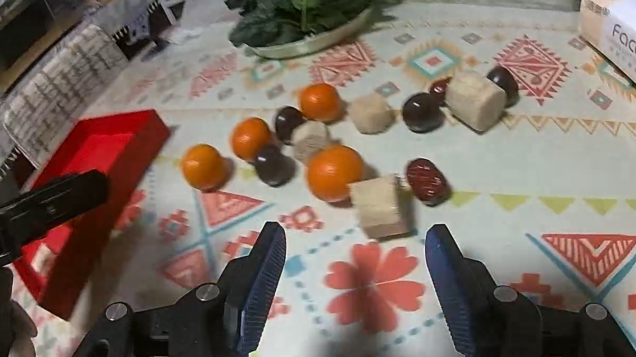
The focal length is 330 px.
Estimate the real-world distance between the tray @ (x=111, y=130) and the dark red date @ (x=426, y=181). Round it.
16 inches
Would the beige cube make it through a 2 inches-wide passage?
Yes
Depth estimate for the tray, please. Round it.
14 inches
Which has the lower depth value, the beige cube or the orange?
The beige cube
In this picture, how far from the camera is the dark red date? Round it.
7 inches
